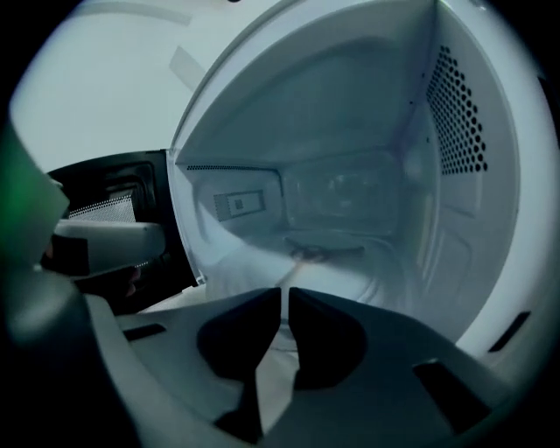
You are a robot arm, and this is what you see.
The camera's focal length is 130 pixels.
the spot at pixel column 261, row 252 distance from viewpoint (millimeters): 244
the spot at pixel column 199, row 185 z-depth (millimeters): 196
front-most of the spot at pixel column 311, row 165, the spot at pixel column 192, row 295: spot at pixel column 192, row 295
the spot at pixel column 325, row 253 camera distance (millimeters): 213
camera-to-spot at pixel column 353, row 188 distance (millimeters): 262
